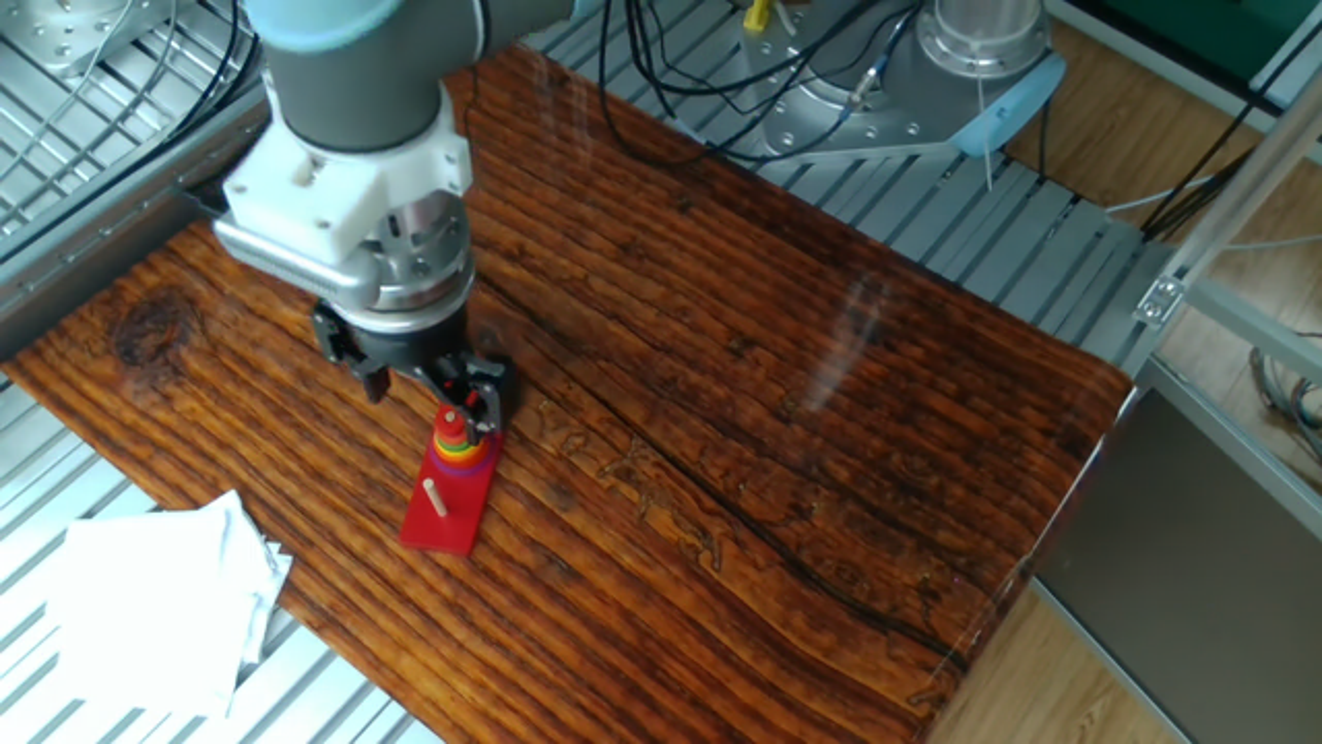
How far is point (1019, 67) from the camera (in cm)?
82.5
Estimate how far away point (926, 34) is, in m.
0.849
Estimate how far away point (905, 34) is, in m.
0.892
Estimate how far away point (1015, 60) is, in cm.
82.3
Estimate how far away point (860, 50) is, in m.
0.931
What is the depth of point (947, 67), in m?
0.842
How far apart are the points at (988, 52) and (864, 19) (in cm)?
14.7
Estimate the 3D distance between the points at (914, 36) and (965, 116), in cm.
9.1
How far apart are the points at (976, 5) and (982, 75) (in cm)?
7.5
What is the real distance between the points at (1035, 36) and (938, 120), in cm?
11.9
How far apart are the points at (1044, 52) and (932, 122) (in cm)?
11.8
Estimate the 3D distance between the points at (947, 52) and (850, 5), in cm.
12.4
